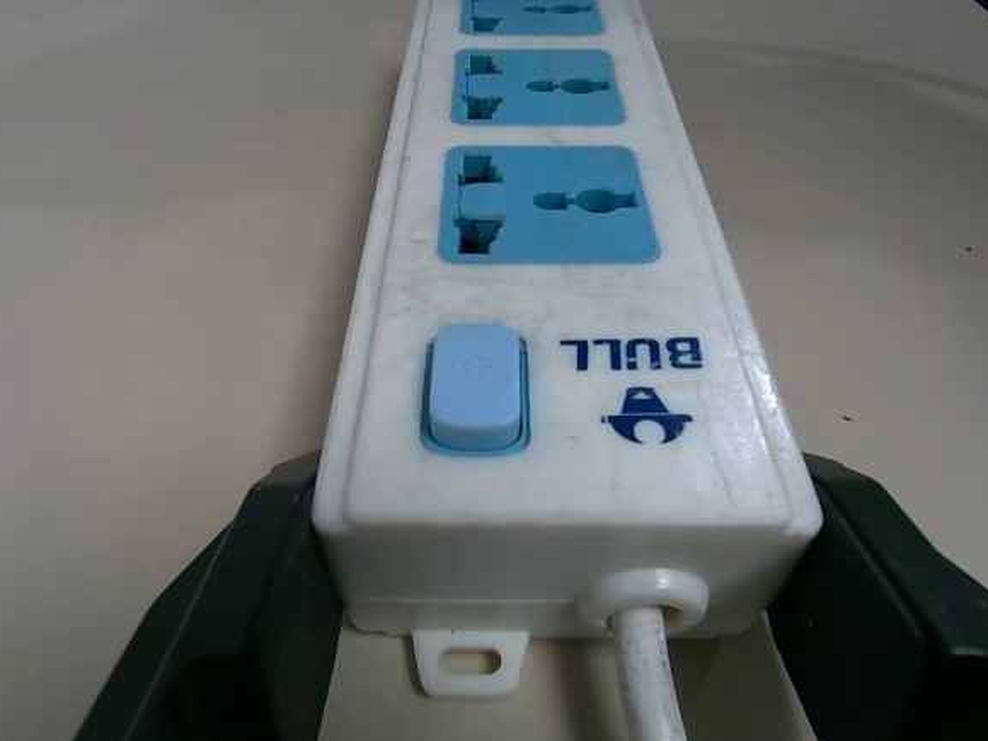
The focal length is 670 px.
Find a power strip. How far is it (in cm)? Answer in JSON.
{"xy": [559, 450], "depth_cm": 7.8}
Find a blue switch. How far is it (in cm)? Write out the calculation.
Location: (476, 401)
Endpoints: (426, 389), (525, 389)
Apparent size = 525 - 426 = 99 px
Actual size: about 1.2 cm
Depth = focal length * actual size / apparent size = 670 * 1.2 / 99 = 8.1 cm
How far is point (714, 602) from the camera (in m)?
0.083
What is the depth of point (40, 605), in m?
0.100
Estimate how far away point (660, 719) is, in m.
0.072
